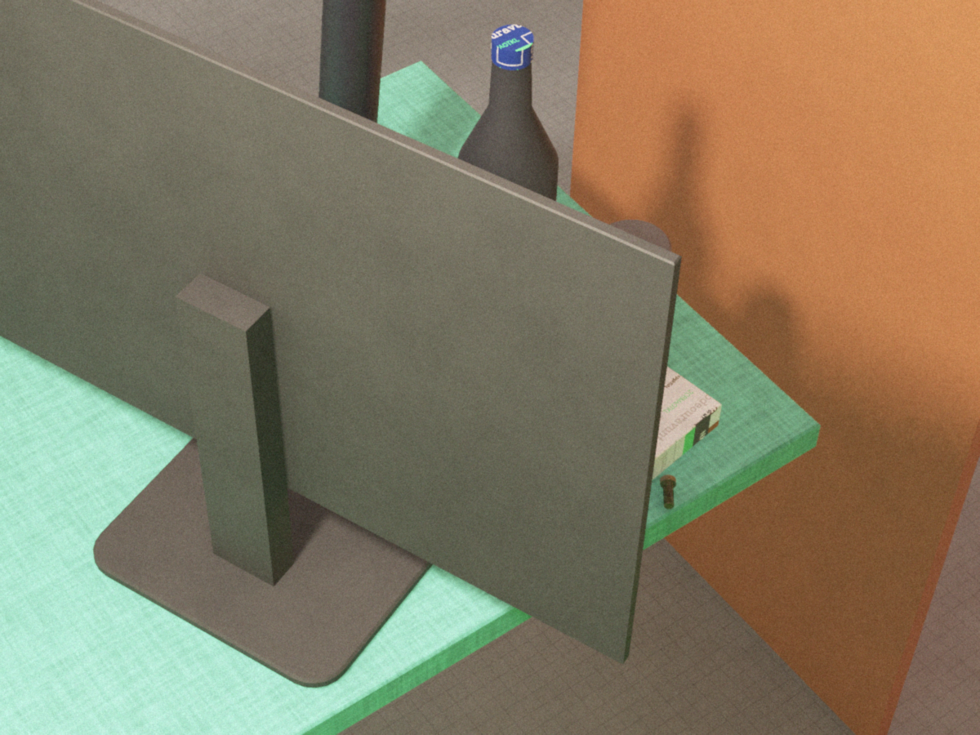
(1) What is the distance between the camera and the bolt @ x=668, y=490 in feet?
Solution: approx. 4.7 feet
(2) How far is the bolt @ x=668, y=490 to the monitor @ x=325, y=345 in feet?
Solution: approx. 1.2 feet
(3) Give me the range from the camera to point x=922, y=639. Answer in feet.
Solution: approx. 7.2 feet
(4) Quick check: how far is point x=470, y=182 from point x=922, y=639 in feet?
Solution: approx. 4.4 feet
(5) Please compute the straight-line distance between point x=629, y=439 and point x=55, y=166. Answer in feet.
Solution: approx. 1.4 feet
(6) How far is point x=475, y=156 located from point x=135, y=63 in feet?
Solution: approx. 1.2 feet
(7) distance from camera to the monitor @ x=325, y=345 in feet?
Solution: approx. 3.9 feet
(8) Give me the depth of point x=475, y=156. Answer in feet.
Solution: approx. 4.6 feet
